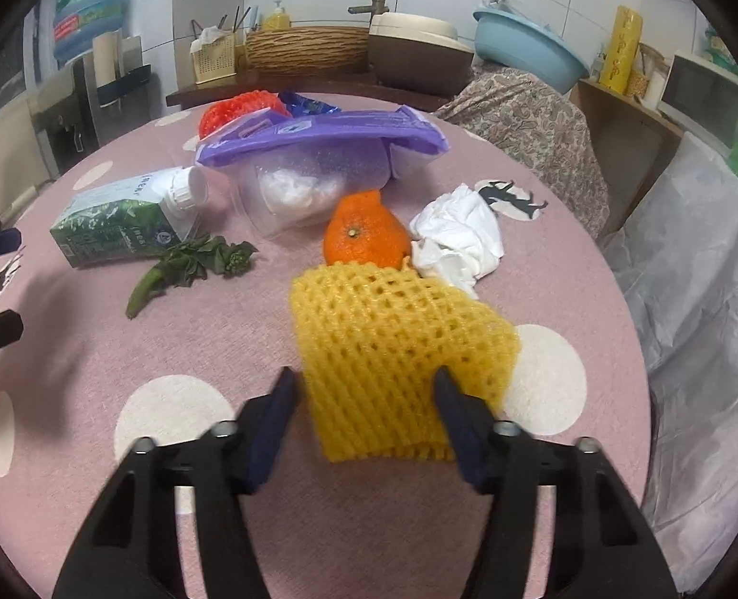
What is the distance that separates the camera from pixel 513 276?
0.608ft

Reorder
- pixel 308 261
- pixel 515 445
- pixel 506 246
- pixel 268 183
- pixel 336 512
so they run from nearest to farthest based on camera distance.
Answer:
pixel 515 445 < pixel 336 512 < pixel 268 183 < pixel 308 261 < pixel 506 246

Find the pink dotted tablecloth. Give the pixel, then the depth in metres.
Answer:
(126, 352), 0.120 metres

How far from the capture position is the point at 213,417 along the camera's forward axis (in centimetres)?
11.0

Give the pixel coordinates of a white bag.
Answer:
(689,323)

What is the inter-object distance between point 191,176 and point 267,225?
59 mm

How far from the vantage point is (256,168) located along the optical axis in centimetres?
15.0

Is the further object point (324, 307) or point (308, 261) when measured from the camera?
point (308, 261)

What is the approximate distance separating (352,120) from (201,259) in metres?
0.125

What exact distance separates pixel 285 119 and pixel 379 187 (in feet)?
0.297

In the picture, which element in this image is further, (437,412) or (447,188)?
(447,188)

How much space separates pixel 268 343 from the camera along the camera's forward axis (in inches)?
5.39

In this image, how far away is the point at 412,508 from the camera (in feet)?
0.319

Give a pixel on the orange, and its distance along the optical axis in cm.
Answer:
[365, 233], 15.1 cm

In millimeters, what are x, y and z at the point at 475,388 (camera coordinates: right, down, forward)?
(43, 36, 111)

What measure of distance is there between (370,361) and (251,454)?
60mm

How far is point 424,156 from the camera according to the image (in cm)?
17.5

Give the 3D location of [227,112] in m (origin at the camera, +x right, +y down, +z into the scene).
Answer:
(-0.113, -0.150, 0.180)

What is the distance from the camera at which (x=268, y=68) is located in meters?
0.557

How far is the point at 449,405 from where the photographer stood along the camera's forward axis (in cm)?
9.1

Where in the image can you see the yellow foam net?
(393,362)
